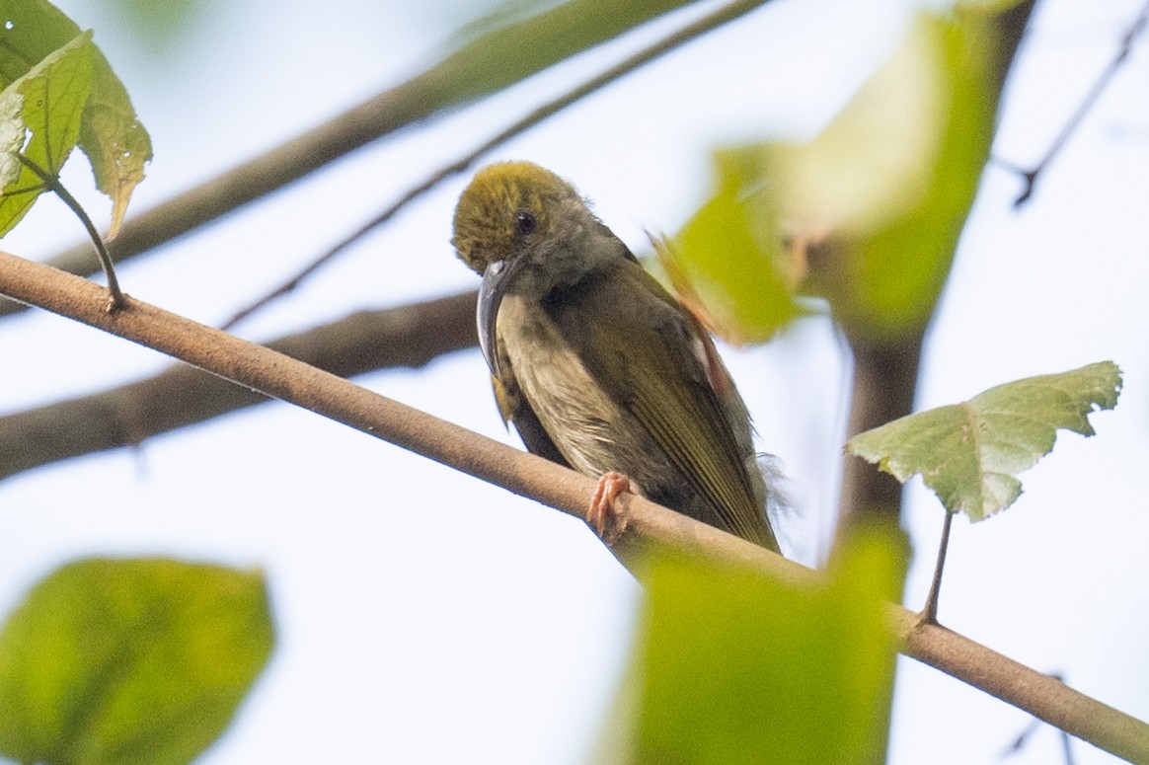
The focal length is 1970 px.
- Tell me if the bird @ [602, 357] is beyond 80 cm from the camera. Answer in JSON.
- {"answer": false}
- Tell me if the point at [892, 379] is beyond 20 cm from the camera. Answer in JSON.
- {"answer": true}
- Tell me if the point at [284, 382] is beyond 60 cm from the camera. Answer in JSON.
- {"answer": false}
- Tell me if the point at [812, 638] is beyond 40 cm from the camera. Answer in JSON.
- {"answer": false}
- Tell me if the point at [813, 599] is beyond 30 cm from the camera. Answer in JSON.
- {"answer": false}
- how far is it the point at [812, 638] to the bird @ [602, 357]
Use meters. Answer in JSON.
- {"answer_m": 0.244}
